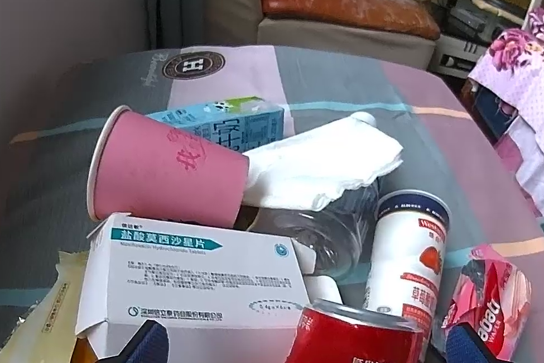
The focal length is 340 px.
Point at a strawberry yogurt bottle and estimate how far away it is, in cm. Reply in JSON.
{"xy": [408, 259], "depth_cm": 19.9}
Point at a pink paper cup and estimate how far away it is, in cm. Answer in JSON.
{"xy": [168, 170], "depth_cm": 16.9}
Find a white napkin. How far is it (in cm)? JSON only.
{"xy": [330, 165], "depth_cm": 20.3}
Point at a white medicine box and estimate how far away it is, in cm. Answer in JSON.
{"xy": [196, 282], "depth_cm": 15.4}
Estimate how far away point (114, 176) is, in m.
0.16
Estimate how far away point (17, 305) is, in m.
0.18
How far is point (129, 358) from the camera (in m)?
0.08
